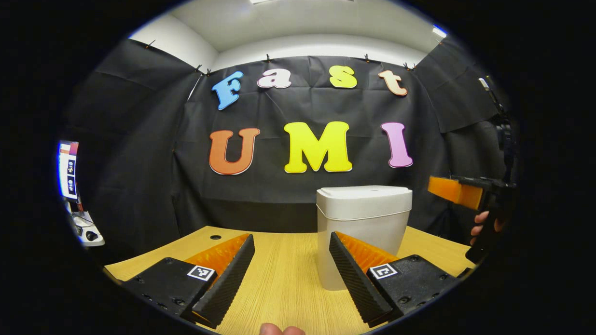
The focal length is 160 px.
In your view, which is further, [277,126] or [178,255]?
[277,126]

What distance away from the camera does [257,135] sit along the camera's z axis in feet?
2.472

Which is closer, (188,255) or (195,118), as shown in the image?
(188,255)

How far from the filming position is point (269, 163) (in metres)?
0.726

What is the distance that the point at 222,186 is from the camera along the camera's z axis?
2.285 ft

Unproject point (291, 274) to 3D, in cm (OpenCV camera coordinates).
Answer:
(-1.7, 33.8, 32.9)

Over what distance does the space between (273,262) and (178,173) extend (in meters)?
0.714

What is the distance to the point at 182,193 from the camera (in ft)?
2.176

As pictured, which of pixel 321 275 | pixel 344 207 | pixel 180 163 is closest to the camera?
pixel 344 207

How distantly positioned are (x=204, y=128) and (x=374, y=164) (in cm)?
94.2

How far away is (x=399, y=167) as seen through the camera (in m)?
0.693

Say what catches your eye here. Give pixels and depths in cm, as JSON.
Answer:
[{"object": "table", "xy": [286, 284], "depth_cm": 28.3}]

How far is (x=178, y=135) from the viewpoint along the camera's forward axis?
68.0cm

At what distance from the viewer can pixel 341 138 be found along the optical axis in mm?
738

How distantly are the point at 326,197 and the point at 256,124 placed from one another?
65.9 cm

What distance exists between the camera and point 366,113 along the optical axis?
756mm

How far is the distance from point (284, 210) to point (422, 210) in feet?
2.535

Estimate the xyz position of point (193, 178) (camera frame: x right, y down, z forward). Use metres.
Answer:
(-0.552, 0.059, 0.678)
